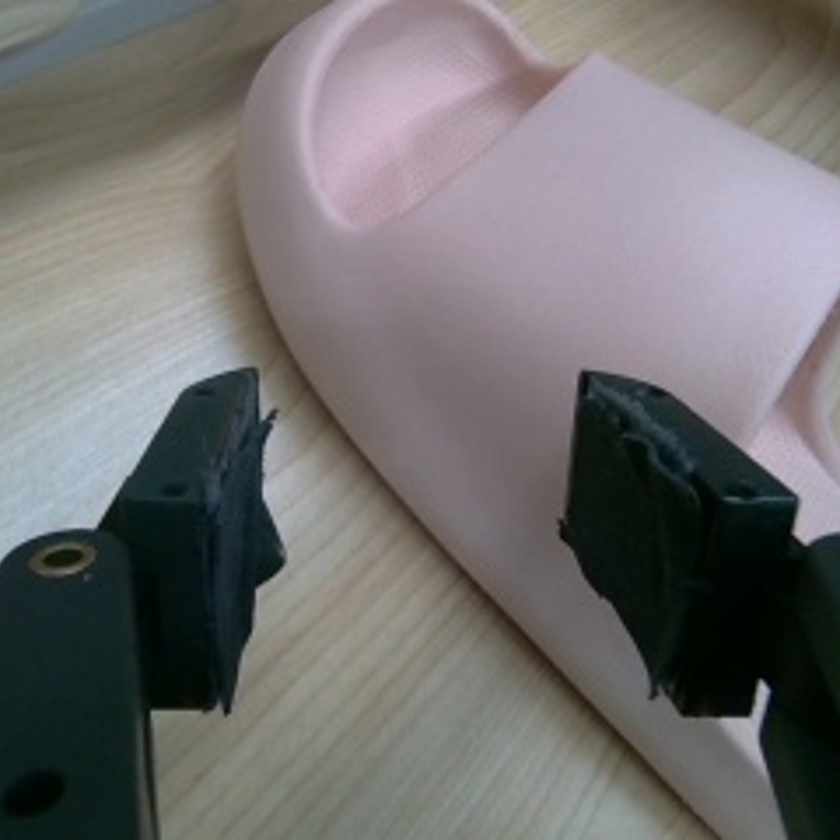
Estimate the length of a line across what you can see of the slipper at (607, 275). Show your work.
True span ≈ 10.8 cm
Edges: (463, 566), (691, 109)
Apparent span = √((691 − 463)² + (566 − 109)²) = 511 px
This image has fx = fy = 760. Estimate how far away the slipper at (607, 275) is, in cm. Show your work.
Depth = focal length × true span ÷ apparent span = 760 × 10.8 ÷ 511 = 16.1 cm
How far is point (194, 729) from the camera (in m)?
0.145
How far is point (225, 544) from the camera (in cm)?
7.9
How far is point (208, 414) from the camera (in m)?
0.092
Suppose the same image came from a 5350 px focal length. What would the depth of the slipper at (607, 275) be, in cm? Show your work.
Depth = focal length × true span ÷ apparent span = 5350 × 10.8 ÷ 511 = 113.1 cm
